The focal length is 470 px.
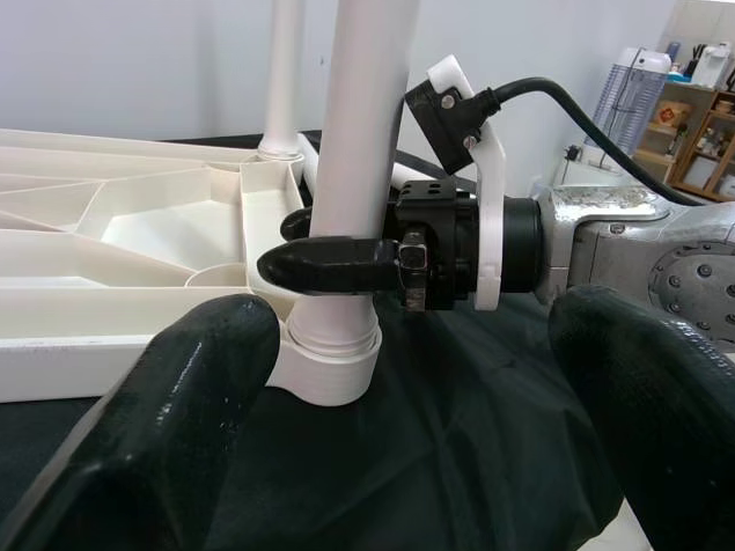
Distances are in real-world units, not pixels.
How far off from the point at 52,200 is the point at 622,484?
0.390 metres

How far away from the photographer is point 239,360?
0.271 feet

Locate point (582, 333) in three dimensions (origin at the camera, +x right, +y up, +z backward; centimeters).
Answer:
(4.0, -1.1, -8.7)

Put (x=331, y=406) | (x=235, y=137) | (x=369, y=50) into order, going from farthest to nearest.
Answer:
(x=235, y=137) > (x=331, y=406) > (x=369, y=50)

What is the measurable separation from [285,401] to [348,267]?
0.095 metres

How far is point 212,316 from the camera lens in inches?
3.21

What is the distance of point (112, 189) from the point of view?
1.225ft

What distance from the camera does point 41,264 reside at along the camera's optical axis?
0.283m

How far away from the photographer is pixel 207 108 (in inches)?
22.02

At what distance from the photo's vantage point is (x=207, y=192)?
1.396ft

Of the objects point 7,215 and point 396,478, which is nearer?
point 396,478

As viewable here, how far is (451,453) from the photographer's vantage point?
234 millimetres

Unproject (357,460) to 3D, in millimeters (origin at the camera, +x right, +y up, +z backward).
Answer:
(-5, -87, -222)

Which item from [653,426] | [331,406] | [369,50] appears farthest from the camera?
[331,406]

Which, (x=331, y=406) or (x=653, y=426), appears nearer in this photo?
(x=653, y=426)

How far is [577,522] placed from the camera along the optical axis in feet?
0.701

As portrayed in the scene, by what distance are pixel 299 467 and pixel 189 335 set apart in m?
0.159

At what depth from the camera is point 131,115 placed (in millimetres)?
490

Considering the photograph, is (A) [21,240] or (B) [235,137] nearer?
(A) [21,240]

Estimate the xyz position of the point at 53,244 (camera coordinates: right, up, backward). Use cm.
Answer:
(-19.4, 1.9, -29.2)

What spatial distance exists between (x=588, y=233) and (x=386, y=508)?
14.7cm

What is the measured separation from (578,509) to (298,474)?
13.2 cm

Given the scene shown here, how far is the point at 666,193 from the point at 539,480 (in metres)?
0.147
